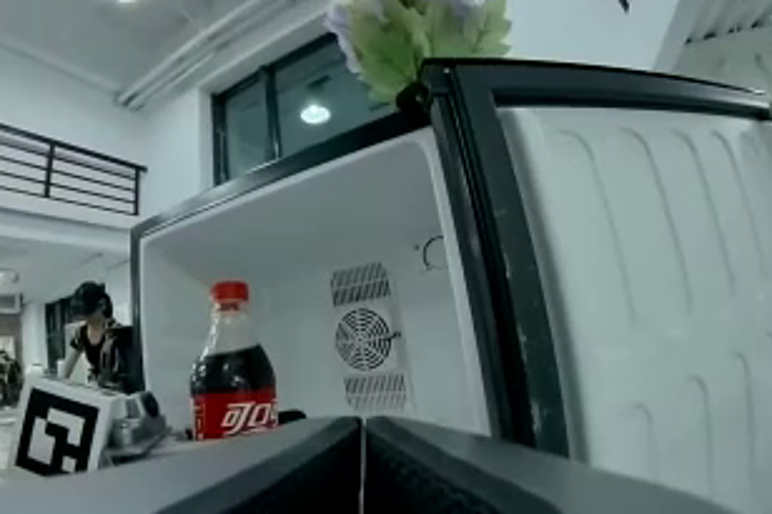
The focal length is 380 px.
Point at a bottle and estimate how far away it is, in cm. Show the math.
Position in the image: (229, 369)
Opposite edges: (197, 361), (267, 358)
Size in the image = sqrt((267 - 197)**2 + (361 - 358)**2) = 70 px
Real size ~ 5.0 cm
Distance = focal length * real size / size in the image = 380 * 5.0 / 70 = 27.1 cm
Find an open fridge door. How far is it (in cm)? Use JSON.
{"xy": [640, 277], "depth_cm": 21.4}
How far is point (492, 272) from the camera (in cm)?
19.5
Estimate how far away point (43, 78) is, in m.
3.862
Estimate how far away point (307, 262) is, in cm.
54.2
